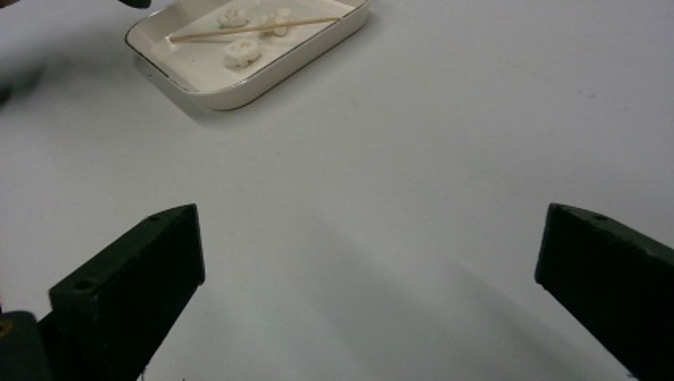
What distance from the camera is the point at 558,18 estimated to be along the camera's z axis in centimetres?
21.0

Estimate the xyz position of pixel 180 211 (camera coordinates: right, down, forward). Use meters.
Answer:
(-0.037, 0.005, 0.083)

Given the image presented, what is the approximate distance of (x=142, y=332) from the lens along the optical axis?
0.066 meters

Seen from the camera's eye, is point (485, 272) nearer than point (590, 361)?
No

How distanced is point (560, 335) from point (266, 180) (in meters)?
0.131

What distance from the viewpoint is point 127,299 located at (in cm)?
6.3

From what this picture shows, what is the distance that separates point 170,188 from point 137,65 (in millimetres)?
148

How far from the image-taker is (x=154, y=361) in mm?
123

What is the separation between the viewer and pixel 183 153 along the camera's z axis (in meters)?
0.192

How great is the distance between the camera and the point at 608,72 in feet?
0.574

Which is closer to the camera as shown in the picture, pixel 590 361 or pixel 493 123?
pixel 590 361

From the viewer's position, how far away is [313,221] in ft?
0.490

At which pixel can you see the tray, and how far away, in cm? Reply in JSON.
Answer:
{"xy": [239, 96], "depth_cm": 19.9}

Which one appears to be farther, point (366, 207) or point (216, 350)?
point (366, 207)

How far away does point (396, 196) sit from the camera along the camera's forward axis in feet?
0.493

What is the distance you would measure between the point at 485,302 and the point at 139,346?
0.336 ft

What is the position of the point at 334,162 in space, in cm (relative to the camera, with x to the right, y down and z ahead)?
(-0.1, -1.3, 16.8)

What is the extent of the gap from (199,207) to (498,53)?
18.6 cm
